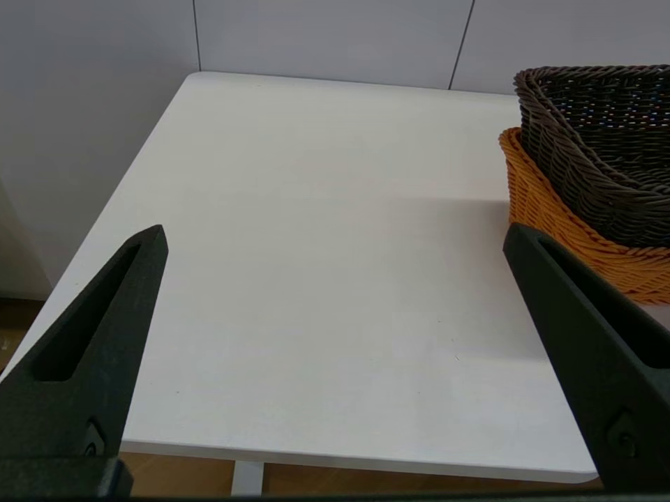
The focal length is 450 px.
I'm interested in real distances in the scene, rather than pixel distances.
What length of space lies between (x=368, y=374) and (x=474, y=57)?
0.561 meters

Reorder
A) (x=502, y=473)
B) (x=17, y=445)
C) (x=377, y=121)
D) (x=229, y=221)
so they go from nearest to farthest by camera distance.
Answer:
(x=17, y=445) → (x=502, y=473) → (x=229, y=221) → (x=377, y=121)

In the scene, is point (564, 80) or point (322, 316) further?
point (564, 80)

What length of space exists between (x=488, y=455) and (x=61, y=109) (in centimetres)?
80.3

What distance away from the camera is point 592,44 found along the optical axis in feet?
2.233

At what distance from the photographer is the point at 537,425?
1.017 ft

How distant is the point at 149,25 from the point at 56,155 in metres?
0.324

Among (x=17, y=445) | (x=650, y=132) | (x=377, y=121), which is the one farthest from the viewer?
(x=377, y=121)

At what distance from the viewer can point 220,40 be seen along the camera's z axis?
2.182ft

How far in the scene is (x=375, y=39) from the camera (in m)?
0.669

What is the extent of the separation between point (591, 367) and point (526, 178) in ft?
1.056

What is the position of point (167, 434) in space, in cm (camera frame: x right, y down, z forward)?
(-10.6, 11.6, 27.5)

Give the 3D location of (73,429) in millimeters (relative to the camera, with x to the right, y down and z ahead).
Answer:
(-39, 27, 64)

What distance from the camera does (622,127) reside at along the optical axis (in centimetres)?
47.5

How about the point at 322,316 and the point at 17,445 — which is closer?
the point at 17,445

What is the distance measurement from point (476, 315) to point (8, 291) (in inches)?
47.03

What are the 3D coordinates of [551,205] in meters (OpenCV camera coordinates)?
(0.162, -0.034, 0.347)

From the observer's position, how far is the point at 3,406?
0.064m

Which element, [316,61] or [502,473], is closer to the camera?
[502,473]

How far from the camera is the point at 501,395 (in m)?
0.324

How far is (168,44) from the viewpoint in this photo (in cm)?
66.6

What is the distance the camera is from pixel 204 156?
1.683ft

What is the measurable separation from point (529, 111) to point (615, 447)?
0.363m
